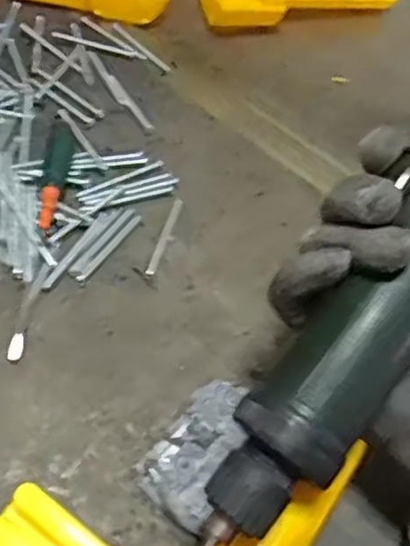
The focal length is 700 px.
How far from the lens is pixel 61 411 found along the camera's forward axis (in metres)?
0.344

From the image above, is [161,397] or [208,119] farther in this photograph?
[208,119]

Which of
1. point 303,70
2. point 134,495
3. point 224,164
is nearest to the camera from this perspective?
point 134,495

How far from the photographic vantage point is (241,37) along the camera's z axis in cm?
51.4

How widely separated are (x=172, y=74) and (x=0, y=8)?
0.455 feet

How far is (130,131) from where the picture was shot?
1.457ft

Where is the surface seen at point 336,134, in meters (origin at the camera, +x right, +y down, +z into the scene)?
(0.084, -0.091, 0.469)

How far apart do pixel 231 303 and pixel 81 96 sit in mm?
173

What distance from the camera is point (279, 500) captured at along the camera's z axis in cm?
26.5

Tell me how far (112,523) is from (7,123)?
0.804ft

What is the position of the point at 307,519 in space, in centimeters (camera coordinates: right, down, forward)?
(3.8, 9.4, 28.5)

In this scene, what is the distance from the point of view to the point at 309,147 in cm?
46.3

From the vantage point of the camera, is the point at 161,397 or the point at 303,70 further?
the point at 303,70

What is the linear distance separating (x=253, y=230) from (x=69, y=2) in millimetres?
223

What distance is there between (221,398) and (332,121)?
0.214m

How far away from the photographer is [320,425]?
0.855 ft

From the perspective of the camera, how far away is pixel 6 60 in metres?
0.461

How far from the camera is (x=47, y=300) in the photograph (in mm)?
370

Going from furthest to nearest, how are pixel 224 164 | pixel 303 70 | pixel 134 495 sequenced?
pixel 303 70 → pixel 224 164 → pixel 134 495

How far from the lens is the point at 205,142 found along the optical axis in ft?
1.491

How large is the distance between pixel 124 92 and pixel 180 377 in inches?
7.91

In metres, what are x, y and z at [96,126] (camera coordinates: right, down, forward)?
(-0.070, -0.094, 0.441)

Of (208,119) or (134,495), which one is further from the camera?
(208,119)
